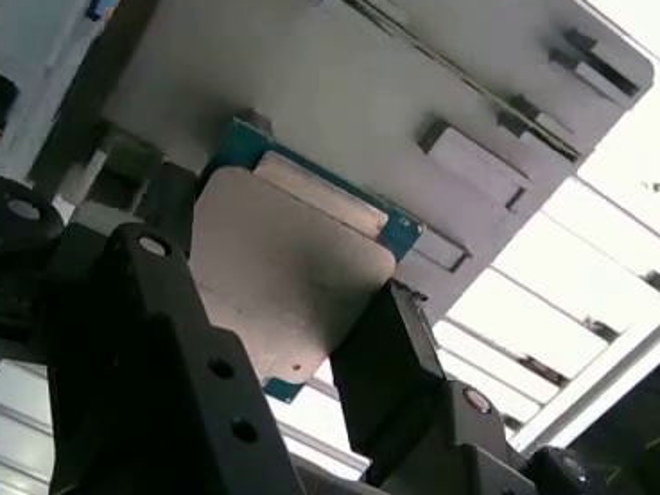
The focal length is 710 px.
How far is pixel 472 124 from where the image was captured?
0.36 metres

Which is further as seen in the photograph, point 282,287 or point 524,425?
point 524,425

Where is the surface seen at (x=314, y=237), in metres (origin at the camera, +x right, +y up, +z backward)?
(-0.003, 0.002, -0.140)

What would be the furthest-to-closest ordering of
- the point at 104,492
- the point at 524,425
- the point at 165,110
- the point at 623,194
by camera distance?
the point at 524,425, the point at 623,194, the point at 165,110, the point at 104,492

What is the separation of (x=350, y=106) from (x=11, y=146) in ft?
0.65

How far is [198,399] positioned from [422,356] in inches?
2.50

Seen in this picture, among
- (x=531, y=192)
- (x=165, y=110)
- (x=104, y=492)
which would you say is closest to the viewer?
(x=104, y=492)

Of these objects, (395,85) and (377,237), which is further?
(395,85)

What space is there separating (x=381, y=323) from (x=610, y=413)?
1510mm

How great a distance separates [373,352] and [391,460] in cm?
2.6

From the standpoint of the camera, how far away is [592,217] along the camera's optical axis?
0.40m

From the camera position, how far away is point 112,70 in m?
0.32

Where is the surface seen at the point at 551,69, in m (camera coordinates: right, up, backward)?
(0.101, 0.082, -0.351)

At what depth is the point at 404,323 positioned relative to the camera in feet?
0.45

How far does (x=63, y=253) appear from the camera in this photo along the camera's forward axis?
10.4 cm

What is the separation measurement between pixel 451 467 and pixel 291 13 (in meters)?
0.26

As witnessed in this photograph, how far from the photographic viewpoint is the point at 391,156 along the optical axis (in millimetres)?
359

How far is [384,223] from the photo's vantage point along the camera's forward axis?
14.3 centimetres

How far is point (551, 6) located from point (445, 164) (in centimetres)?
8.2

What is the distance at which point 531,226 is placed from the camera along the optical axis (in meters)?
0.40

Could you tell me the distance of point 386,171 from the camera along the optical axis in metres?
0.36

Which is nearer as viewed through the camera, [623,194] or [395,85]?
[395,85]

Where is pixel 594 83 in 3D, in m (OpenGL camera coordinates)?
(0.114, 0.071, -0.332)
